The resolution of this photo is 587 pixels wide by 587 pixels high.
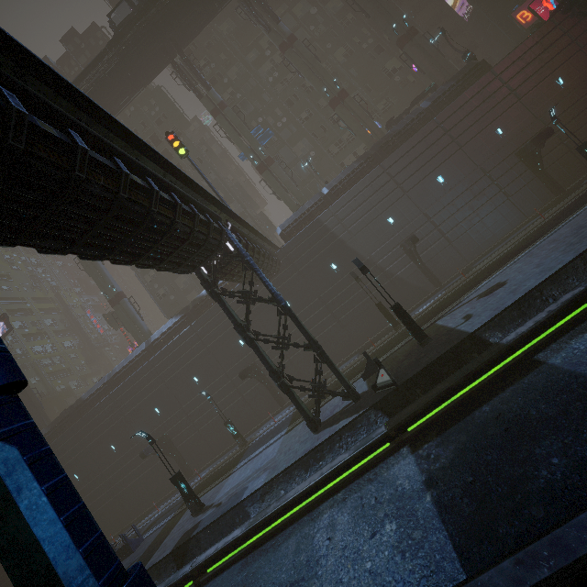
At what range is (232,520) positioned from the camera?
13422mm

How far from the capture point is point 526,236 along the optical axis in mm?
19719

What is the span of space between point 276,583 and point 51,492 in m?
10.0

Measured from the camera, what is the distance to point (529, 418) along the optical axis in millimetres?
7633

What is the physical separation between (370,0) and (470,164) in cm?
2234

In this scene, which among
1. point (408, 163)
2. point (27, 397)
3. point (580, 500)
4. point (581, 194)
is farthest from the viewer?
point (27, 397)

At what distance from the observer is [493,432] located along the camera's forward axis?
26.5 feet

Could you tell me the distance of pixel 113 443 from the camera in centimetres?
3136

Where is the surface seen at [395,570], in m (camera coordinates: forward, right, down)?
(6.54, 2.28, 6.16)

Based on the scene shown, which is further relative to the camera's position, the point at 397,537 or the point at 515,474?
the point at 397,537

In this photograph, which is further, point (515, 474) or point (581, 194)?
point (581, 194)

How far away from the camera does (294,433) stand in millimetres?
17094

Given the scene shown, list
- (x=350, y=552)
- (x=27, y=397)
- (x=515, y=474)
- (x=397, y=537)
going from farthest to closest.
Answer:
(x=27, y=397), (x=350, y=552), (x=397, y=537), (x=515, y=474)

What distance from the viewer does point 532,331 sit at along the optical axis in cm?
991

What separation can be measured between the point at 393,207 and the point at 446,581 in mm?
25908

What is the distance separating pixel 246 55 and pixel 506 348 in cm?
4927

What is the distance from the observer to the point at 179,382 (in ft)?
99.1

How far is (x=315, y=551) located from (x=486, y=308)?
1161cm

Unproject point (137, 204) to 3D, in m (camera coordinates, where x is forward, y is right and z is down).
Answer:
(8.84, -4.71, -2.67)

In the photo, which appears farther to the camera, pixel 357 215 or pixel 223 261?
pixel 357 215

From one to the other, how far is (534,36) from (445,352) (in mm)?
30970

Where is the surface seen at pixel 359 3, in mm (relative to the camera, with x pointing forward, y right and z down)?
(32031, 7257, -31681)

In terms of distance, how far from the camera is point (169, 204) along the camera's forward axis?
10.4 m
